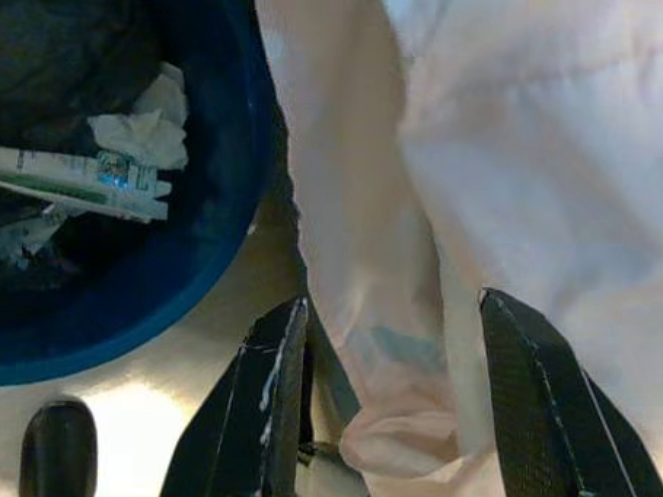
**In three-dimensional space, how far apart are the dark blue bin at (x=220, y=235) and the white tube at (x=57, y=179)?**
118 mm

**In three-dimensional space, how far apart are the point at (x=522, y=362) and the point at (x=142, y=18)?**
389 mm

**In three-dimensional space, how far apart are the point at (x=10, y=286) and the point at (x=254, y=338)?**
394 mm

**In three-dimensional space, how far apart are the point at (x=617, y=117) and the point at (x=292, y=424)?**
87 mm

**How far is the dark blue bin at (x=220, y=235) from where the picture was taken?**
378 mm

